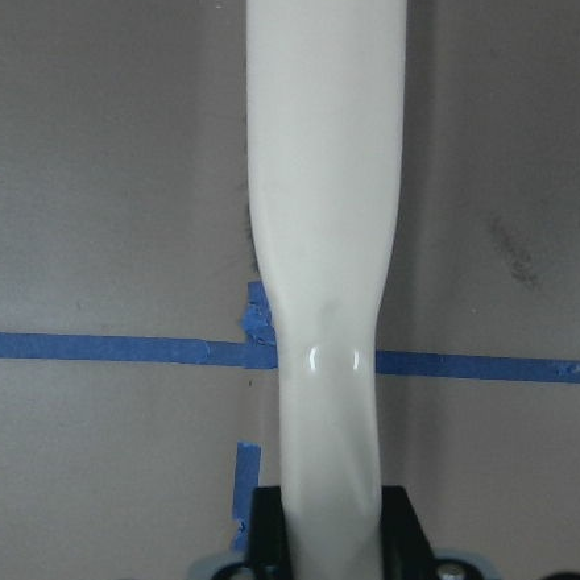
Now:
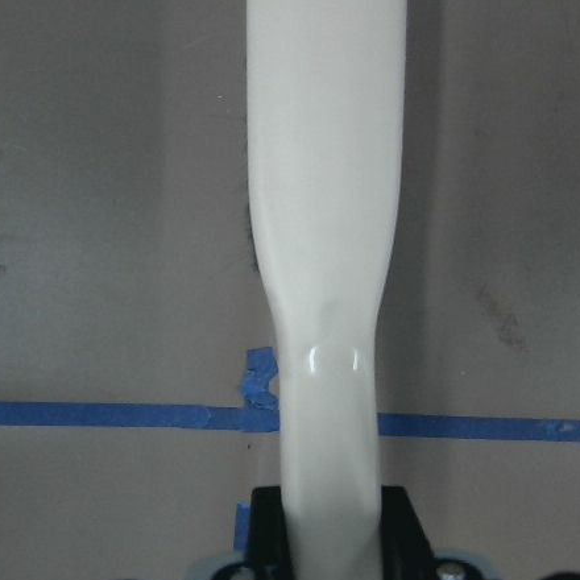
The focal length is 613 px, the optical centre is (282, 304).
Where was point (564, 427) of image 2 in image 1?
[577, 369]
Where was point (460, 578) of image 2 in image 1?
on the gripper
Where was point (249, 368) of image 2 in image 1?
[251, 301]
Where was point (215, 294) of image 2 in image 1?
[214, 222]
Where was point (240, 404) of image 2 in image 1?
[241, 338]
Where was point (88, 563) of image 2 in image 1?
[81, 501]
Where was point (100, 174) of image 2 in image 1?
[90, 88]
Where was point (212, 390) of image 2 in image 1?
[211, 324]
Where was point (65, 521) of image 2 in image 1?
[56, 458]
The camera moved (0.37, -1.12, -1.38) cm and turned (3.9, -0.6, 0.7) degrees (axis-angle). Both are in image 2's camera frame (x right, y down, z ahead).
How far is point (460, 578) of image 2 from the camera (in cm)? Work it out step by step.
In image 1: it moves with the camera, so can't triangulate
Estimated depth ~ 11.1 cm
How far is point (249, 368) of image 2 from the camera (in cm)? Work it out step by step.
In image 1: (251, 301)
Lens distortion: small
Corrected for the turn = (251, 301) rotated by (-3.9, 0.6, -0.7) degrees = (258, 343)
Shift in y = 343 - 368 = -25 px
Pixels from centre = 343 - 304 = 39 px
Depth = (focal length * move down - pixels from centre * move ahead) / shift = (613 * (-1.12) - 39 * (-1.38)) / (-25) = (-686.56 - (-53.82)) / (-25) = -632.74 / (-25) = 25.3 cm
